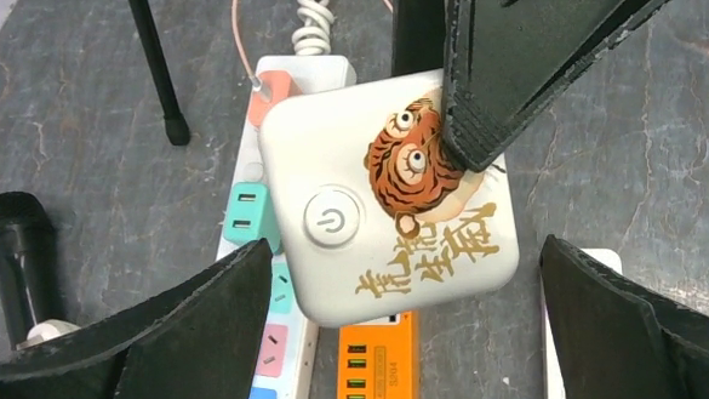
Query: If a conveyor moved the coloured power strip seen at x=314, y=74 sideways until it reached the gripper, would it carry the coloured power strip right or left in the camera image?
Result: right
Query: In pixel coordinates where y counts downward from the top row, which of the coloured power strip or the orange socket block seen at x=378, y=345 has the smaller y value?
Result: the coloured power strip
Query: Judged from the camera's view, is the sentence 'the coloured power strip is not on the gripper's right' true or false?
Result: true
